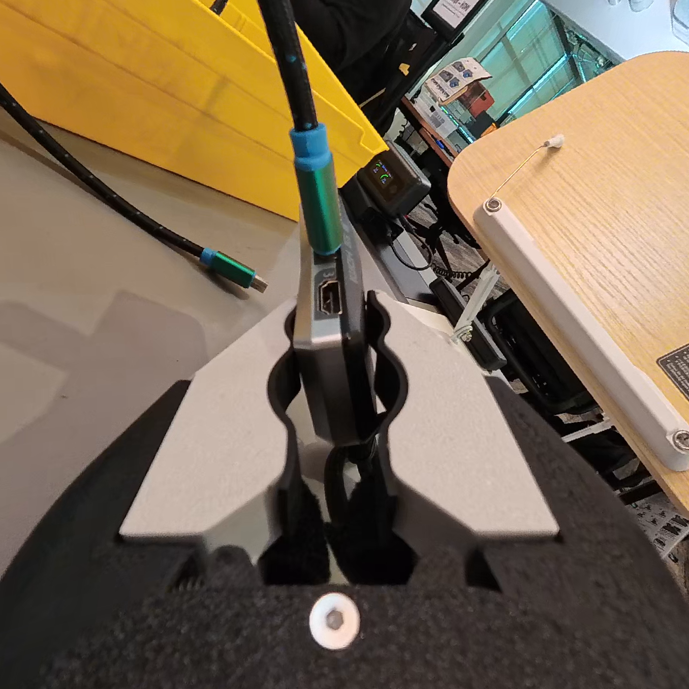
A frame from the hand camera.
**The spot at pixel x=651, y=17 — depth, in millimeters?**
Approximately 4310 mm.

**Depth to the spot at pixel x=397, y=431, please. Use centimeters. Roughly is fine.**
Somewhere near 8 cm.

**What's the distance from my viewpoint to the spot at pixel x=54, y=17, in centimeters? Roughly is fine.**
Approximately 19 cm.

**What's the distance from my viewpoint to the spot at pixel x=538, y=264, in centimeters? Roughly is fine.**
It's 28 cm away.

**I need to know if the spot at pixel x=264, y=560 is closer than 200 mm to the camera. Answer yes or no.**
yes

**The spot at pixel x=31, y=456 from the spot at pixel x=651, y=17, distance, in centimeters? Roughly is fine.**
Straight line: 640 cm.

